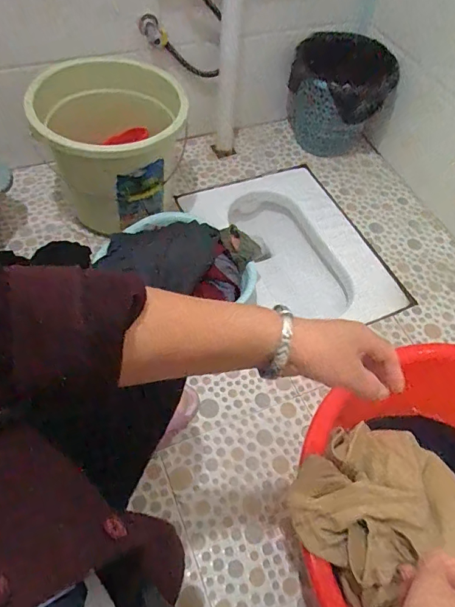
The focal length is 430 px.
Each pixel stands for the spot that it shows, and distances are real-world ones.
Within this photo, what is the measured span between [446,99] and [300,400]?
0.882m

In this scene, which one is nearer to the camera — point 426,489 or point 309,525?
point 309,525

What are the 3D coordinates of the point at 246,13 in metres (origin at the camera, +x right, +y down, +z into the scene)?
(0.046, -0.692, 1.032)

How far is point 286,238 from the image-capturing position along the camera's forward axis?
1271 mm

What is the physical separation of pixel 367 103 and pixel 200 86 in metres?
0.466

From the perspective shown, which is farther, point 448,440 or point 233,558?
point 448,440

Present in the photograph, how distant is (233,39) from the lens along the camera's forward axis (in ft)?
3.547

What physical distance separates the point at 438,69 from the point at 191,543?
123.2 cm

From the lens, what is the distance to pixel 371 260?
109.6 centimetres

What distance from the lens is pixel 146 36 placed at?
1.009 m

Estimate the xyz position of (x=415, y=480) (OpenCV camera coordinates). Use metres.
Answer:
(0.290, 0.273, 0.667)

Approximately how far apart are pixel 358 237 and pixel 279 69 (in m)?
0.517

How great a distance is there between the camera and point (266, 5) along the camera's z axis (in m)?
1.038

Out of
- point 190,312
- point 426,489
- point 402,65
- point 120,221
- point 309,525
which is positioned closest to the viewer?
point 190,312

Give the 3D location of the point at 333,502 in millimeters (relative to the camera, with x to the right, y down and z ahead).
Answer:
(139, 261, 568)

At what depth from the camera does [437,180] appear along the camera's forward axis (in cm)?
120.2

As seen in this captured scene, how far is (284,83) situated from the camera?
1.232 meters

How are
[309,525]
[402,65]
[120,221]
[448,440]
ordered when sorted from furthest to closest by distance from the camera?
[402,65] > [120,221] > [448,440] > [309,525]

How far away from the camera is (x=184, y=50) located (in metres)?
1.086

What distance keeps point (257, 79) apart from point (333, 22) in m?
0.234

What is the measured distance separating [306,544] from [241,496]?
0.737 ft

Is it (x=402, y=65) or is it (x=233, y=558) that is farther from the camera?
(x=402, y=65)

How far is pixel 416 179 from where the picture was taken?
4.065 feet
